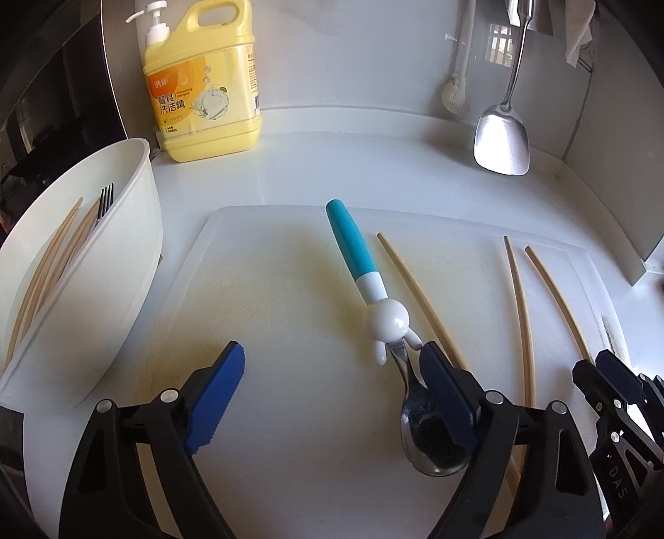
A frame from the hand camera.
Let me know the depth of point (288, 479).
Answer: 3.3 in
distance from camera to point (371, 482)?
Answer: 3.3 in
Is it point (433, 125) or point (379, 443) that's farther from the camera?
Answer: point (433, 125)
